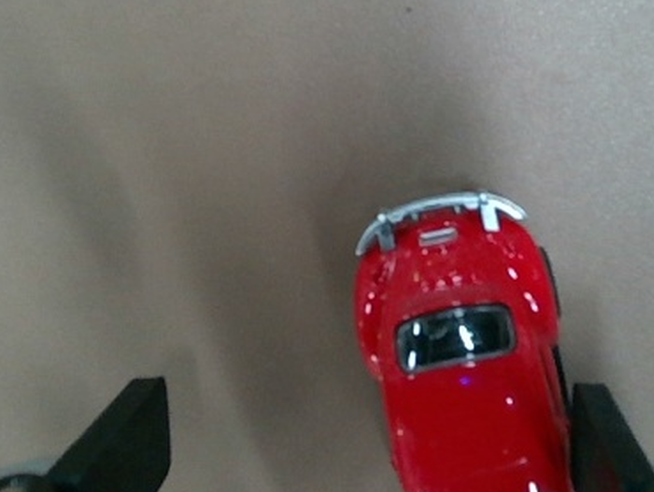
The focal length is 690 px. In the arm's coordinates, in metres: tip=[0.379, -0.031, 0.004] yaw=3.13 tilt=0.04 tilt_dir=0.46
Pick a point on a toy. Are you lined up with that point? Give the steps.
Toy: pixel (469, 416)
Where the gripper would land: (377, 395)
Offset right in the picture: about 0.022 m
Offset up in the picture: about 0.011 m, ignoring height (the point only appears below the landing spot because of the viewpoint)
Picture right, in the arm's axes = (cos(yaw), sin(yaw)) = (cos(3.13), sin(3.13)) = (-1.000, 0.012)
Picture up, in the arm's axes = (-sin(yaw), cos(yaw)) = (-0.012, -1.000)
Move = offset right * picture right + offset up * picture up = 0.022 * (-1.000, 0.012) + 0.011 * (-0.012, -1.000) = (-0.022, -0.011) m
Target = tip + move = (0.379, -0.031) + (-0.022, -0.011) = (0.357, -0.042) m
Distance to move = sqrt((-0.022)^2 + (-0.011)^2) = 0.025 m
Lined up (within 0.02 m)? 0.025 >= 0.02, so no
